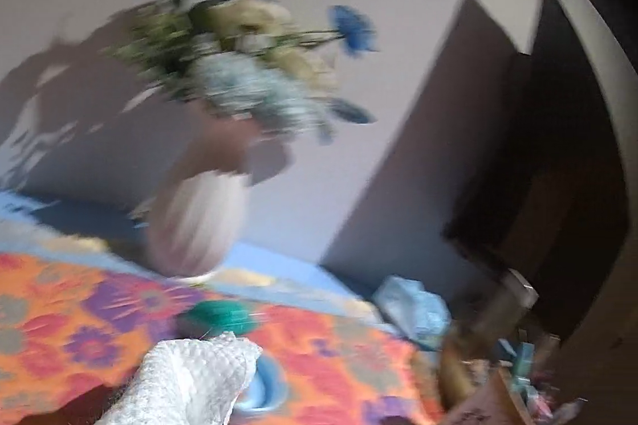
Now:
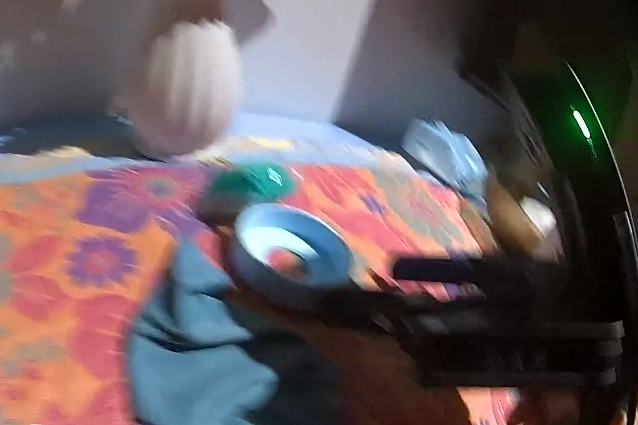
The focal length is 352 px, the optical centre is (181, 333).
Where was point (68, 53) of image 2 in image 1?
[115, 151]
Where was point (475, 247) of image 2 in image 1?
[411, 395]
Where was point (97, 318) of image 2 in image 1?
[80, 390]
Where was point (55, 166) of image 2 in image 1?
[77, 254]
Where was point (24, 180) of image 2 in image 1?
[50, 258]
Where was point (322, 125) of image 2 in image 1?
[310, 266]
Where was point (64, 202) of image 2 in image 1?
[77, 290]
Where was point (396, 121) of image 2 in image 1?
[377, 272]
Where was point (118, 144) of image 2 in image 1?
[131, 247]
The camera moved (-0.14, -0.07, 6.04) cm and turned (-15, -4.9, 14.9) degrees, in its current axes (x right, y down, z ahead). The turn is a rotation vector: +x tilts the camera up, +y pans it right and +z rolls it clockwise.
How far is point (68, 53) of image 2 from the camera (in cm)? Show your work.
Same point in image 1: (115, 151)
Lens distortion: too large to triangulate
Depth ≈ 25.7 cm
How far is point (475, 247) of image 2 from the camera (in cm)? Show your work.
Same point in image 1: (411, 395)
Lens distortion: too large to triangulate
Depth ≈ 25.2 cm
